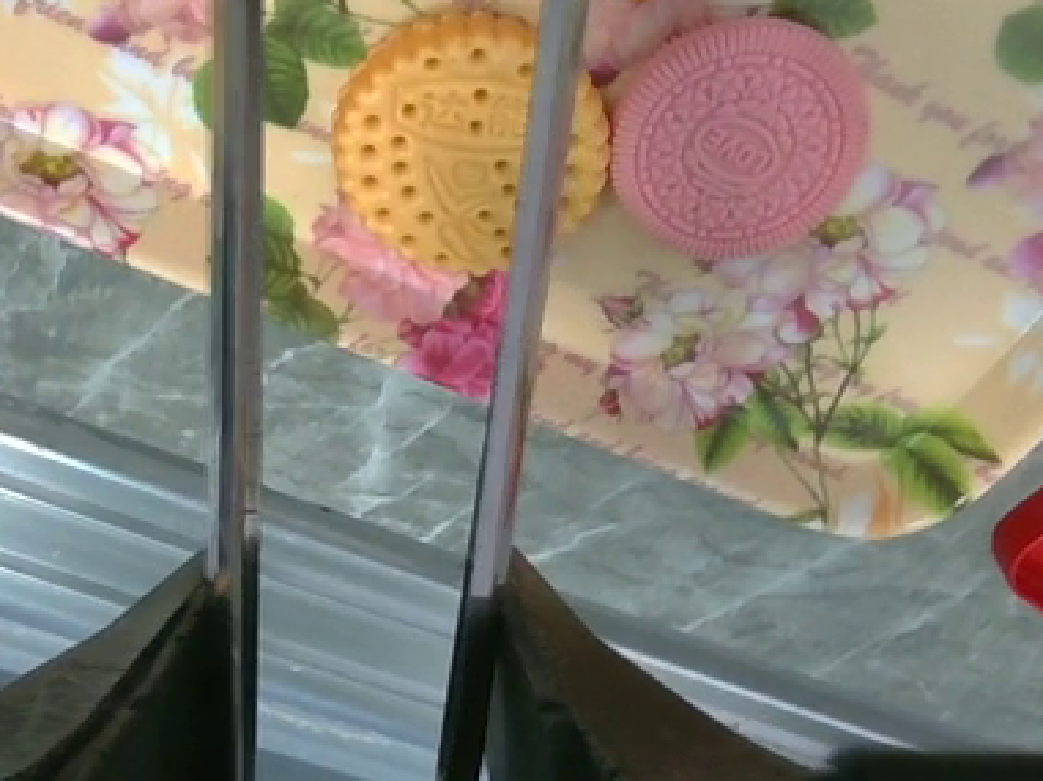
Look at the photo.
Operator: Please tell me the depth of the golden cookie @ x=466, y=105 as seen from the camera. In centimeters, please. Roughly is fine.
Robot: The golden cookie @ x=466, y=105 sits about 18 cm away.
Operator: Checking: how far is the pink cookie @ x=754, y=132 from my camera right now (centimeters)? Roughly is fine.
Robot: Somewhere near 18 cm.
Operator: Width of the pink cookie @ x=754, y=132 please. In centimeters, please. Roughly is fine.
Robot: 4 cm, roughly.
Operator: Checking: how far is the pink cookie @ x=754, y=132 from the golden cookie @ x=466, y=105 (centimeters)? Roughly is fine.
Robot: Close to 5 cm.
